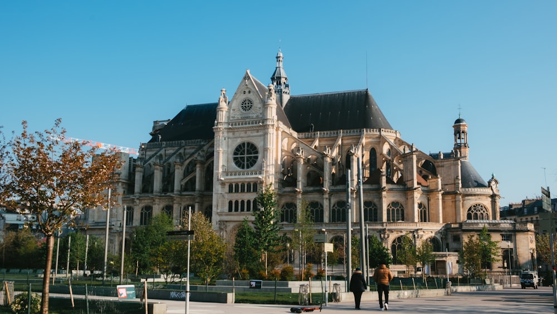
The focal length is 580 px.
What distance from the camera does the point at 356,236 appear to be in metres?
64.7

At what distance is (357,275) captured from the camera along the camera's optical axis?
2484 centimetres

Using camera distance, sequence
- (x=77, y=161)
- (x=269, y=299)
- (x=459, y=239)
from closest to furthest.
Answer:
(x=77, y=161) → (x=269, y=299) → (x=459, y=239)

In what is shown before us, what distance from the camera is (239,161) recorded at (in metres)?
72.6

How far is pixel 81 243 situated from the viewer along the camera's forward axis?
253 ft

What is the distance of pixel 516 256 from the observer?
65.6 meters

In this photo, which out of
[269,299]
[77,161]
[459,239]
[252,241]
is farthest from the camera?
[459,239]

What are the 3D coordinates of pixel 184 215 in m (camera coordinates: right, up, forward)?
(-12.01, -7.41, 74.25)

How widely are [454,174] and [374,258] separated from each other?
18.3m

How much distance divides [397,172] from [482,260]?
57.0ft

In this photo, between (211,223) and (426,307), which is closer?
(426,307)

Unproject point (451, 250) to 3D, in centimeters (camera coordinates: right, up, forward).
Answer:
(1953, -1050, 6550)

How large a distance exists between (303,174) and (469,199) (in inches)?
797

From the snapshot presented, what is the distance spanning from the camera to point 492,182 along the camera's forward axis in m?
71.8

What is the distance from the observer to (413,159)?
66.4m

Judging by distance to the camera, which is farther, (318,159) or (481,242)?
(318,159)

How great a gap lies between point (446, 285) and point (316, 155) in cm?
3436

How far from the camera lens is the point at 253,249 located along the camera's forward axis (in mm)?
54875

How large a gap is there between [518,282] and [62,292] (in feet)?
157

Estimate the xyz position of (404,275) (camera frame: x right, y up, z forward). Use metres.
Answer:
(13.58, -12.71, 62.44)

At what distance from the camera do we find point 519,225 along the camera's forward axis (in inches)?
2623

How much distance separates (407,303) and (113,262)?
41312 mm
